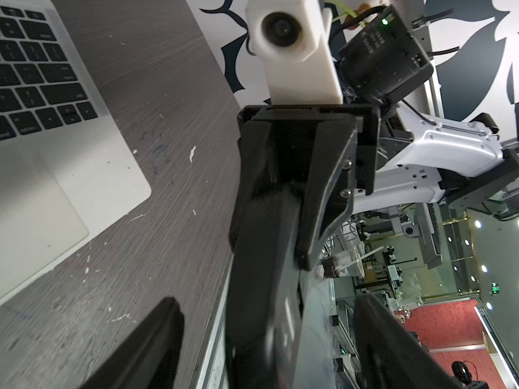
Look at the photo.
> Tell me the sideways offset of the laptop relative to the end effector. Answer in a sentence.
For the fingers to line up with the laptop, the hand should shift 7.4 in left.
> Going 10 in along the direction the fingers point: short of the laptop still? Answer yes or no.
No
